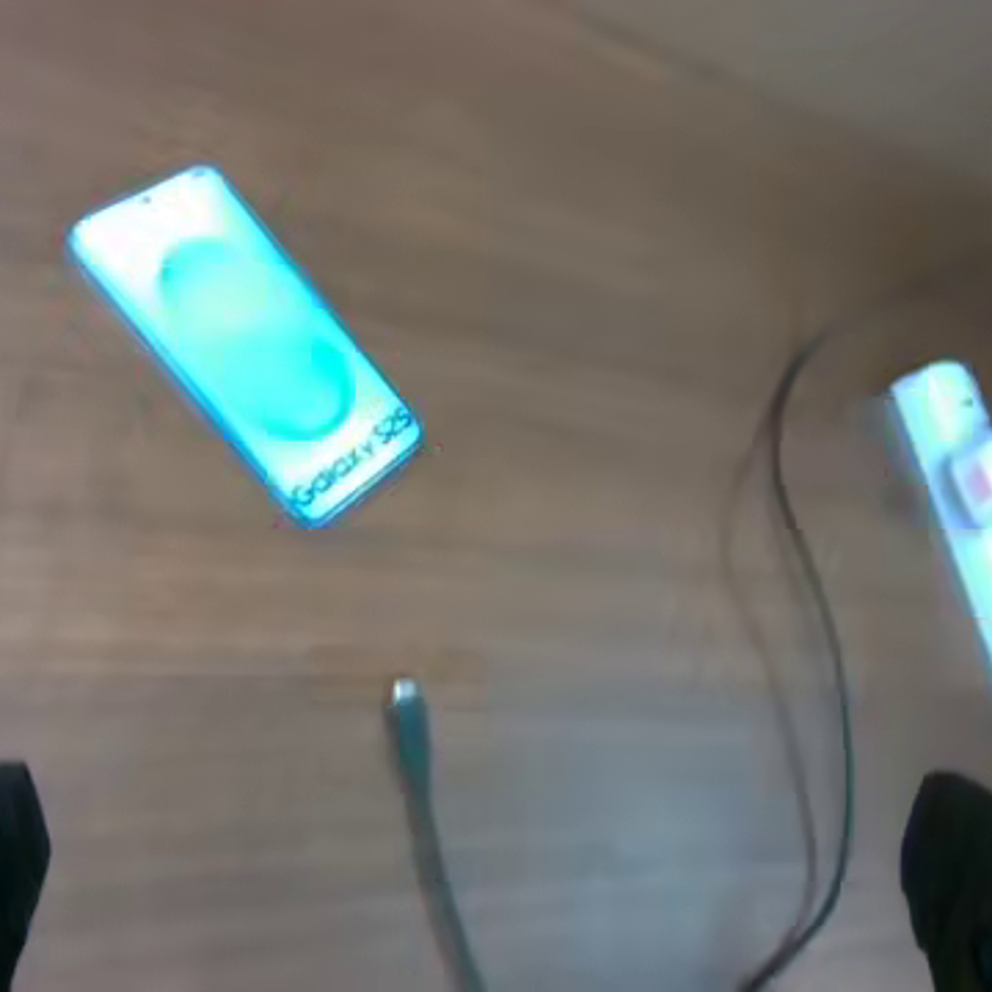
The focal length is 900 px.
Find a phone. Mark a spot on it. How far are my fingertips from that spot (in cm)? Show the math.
Where the fingertips would meet: at (481, 814), depth ≈ 9.5 cm
Phone: at (208, 290), depth ≈ 34.8 cm
Forward = object depth - fingertip depth = 34.8 - 9.5 = 25.3 cm
Right of the fingertips ≈ -10.9 cm
Down from the fingertips ≈ -11.5 cm
Distance = √(forward² + right² + down²) = √(25.3² + (-10.9)² + (-11.5)²) = 29.9 cm
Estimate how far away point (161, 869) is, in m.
0.287
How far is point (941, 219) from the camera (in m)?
0.652
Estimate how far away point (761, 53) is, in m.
0.556
